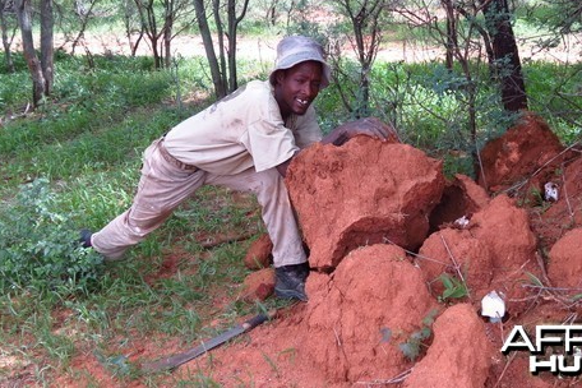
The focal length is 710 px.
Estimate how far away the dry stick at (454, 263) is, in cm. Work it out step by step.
Opposite edges: (441, 234), (466, 286)
Real size ~ 25.3 cm
Size in pixels = sqrt((466 - 441)**2 + (286 - 234)**2) = 58 px
Depth = focal length * real size / size in pixels = 710 * 25.3 / 58 = 309.7 cm
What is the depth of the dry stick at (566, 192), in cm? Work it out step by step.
Opposite edges: (563, 163), (570, 221)
Real size ~ 30.4 cm
Size in pixels = sqrt((570 - 563)**2 + (221 - 163)**2) = 58 px
Depth = focal length * real size / size in pixels = 710 * 30.4 / 58 = 372.1 cm
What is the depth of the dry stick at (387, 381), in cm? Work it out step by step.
Opposite edges: (354, 384), (412, 370)
Real size ~ 24.1 cm
Size in pixels = sqrt((412 - 354)**2 + (384 - 370)**2) = 60 px
Depth = focal length * real size / size in pixels = 710 * 24.1 / 60 = 285.2 cm
